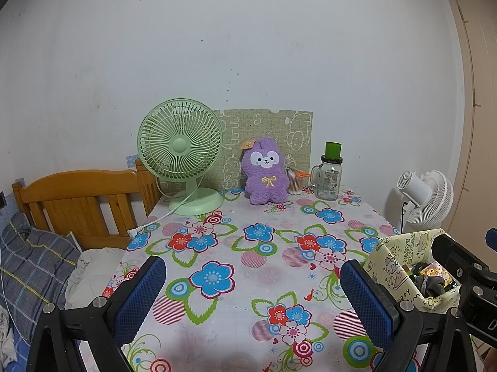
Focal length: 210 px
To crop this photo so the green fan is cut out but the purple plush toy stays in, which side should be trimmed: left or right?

left

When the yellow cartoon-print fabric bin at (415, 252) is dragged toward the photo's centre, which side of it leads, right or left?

left

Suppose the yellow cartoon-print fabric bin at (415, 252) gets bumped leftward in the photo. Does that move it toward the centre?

yes

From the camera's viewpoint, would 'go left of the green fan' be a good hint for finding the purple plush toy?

no

